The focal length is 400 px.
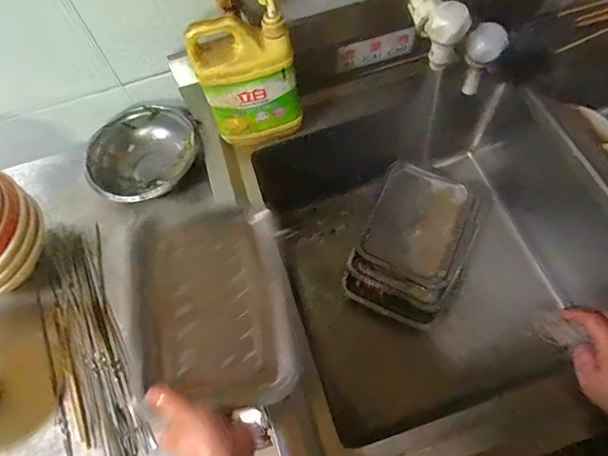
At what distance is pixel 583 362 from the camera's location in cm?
51.2

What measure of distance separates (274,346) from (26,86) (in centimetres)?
81.7

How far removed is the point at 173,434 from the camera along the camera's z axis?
0.424m

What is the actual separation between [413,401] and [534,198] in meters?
0.490

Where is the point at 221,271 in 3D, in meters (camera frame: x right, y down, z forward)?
(-0.108, 0.057, 0.530)

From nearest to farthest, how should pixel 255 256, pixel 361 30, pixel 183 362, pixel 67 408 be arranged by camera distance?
pixel 183 362 → pixel 255 256 → pixel 67 408 → pixel 361 30

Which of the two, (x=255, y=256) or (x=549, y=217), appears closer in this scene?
(x=255, y=256)

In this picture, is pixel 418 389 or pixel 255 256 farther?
pixel 418 389

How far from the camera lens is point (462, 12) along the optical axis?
18.25 inches

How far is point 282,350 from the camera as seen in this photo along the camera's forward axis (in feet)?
1.609

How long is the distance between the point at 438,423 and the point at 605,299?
1.249ft

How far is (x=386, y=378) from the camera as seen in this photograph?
0.836m

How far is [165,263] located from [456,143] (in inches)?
31.34

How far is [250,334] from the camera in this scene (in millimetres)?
514

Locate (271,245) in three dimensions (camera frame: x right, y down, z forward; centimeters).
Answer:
(-4.5, 2.4, 55.5)

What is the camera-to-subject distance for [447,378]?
0.797 metres

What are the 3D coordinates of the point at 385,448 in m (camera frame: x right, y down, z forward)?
(0.105, 0.284, 0.518)

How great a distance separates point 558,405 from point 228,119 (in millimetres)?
631

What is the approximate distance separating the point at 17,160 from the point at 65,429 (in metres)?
0.577

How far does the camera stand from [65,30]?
0.832 metres

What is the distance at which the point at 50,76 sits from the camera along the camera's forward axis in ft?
2.883

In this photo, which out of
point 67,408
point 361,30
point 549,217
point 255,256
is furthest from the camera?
point 549,217

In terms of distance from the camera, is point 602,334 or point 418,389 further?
point 418,389
